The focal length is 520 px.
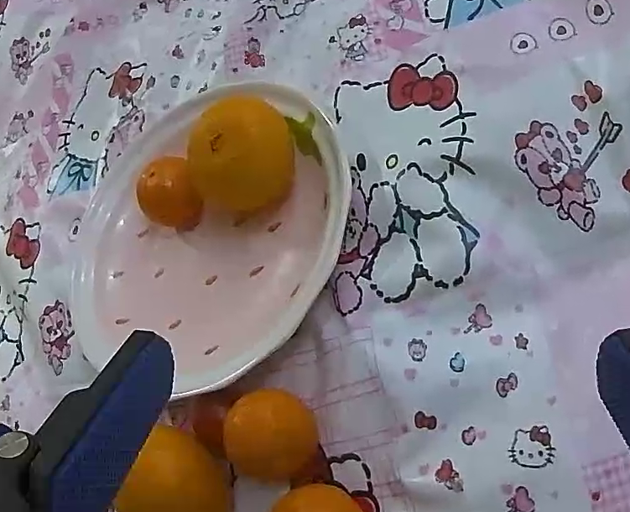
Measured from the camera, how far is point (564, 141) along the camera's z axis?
0.207m

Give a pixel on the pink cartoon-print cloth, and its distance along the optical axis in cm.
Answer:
(574,50), 21.4 cm

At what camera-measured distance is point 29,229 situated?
37.4cm

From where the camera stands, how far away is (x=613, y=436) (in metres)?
0.157

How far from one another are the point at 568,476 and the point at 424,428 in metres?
0.062

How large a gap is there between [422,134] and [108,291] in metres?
0.216

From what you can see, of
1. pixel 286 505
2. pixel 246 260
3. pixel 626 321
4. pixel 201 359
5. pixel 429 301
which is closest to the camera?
pixel 626 321

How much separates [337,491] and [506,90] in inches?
7.83

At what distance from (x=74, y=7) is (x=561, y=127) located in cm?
53.1

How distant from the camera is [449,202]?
0.226m

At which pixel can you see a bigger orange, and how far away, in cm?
(240, 155), 26.0 cm

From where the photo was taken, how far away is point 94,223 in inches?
13.14

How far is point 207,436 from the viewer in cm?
23.9

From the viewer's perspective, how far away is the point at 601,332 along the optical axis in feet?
0.592

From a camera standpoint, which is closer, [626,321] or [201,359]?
[626,321]

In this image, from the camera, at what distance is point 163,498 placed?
0.687 feet

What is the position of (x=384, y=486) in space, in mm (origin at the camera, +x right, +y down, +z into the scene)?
(26, 98, 203)

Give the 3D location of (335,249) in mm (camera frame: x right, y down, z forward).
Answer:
(9, -3, 234)

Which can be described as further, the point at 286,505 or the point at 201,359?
the point at 201,359
